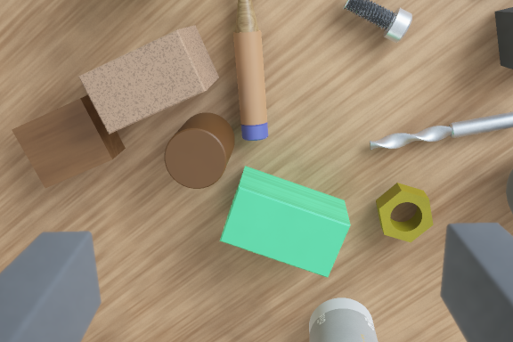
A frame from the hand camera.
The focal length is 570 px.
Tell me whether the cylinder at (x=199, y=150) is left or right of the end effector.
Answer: Left.
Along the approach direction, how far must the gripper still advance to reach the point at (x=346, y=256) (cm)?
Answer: ~26.2 cm.
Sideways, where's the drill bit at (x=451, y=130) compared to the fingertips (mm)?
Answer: 117 mm to the right.
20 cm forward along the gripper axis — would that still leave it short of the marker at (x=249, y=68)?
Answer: Yes.
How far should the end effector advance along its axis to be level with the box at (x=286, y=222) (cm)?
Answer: ~21.9 cm.
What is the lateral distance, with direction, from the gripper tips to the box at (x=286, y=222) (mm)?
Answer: 13 mm to the right.
